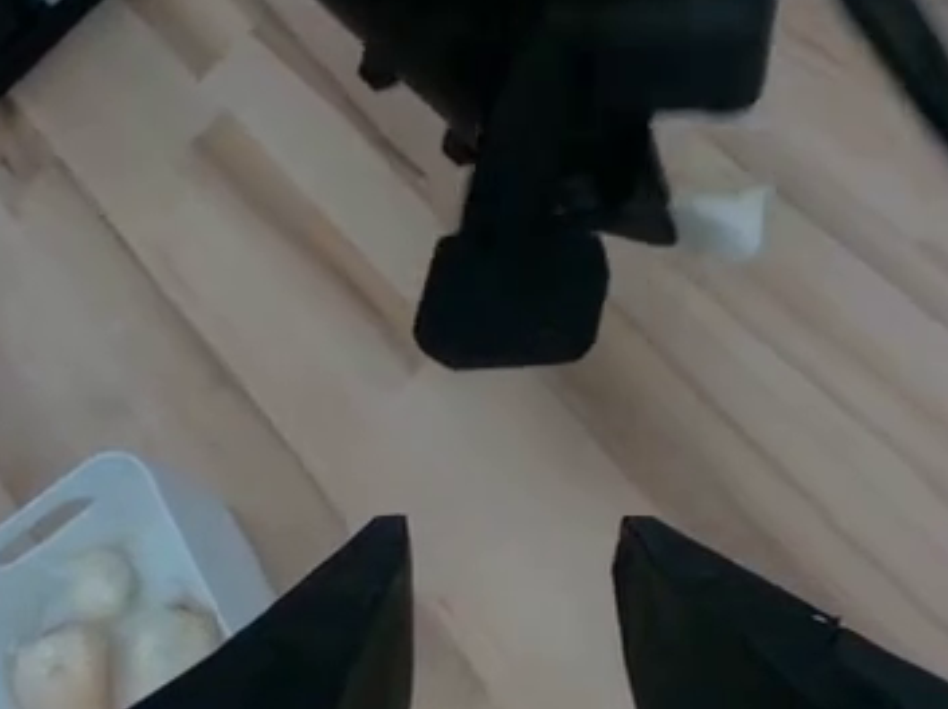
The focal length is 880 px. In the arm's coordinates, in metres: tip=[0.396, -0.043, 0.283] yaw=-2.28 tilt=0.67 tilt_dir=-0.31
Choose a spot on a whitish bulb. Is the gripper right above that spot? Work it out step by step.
Whitish bulb: pixel (60, 662)
Going straight down, the gripper lands at: (661, 607)
Error right in the picture ≈ -0.265 m
Error up in the picture ≈ -0.026 m
Picture right, in the arm's axes = (cos(yaw), sin(yaw)) = (cos(-2.28), sin(-2.28)) = (-0.651, -0.759)
Picture up, in the arm's axes = (-sin(yaw), cos(yaw)) = (0.759, -0.651)
Move = error right × picture right + error up × picture up = -0.265 × (-0.651, -0.759) + (-0.026) × (0.759, -0.651) = (0.153, 0.218) m
Goal = tip + move = (0.396, -0.043) + (0.153, 0.218) = (0.549, 0.175) m
Length of the move = √(0.153² + 0.218²) = 0.266 m
Lined up (within 0.02 m)? 0.266 ≥ 0.02, so no
